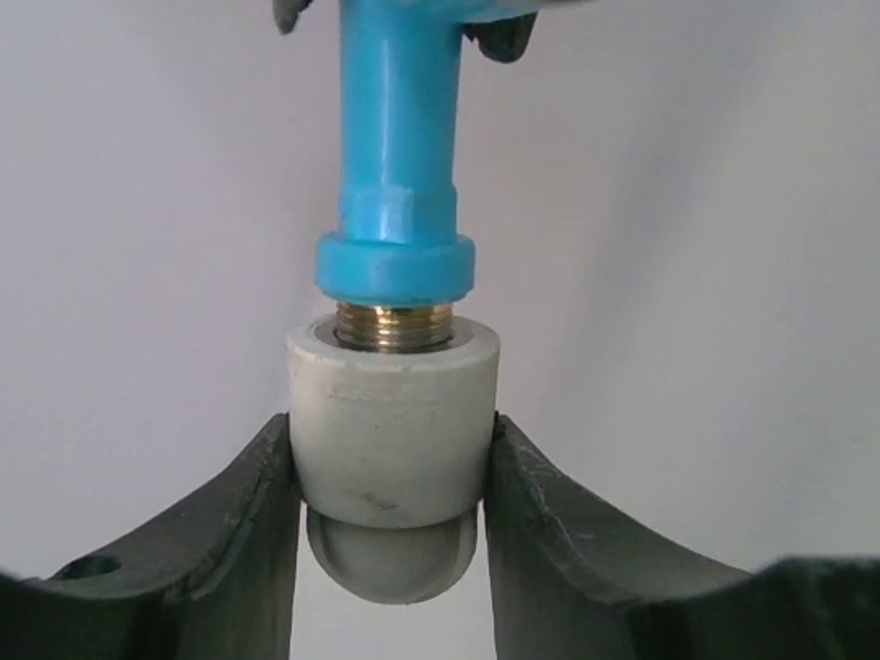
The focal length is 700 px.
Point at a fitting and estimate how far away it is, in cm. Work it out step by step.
Position in the image: (393, 365)
Opposite edges: (389, 602), (394, 309)
Size in pixels = √((394 − 389)² + (602 − 309)²) = 293 px
Actual size ≈ 5.3 cm
Depth = focal length × actual size / size in pixels = 700 × 5.3 / 293 = 12.7 cm
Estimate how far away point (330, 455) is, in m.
0.121
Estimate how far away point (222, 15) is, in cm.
58.4
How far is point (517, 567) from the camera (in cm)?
9.5
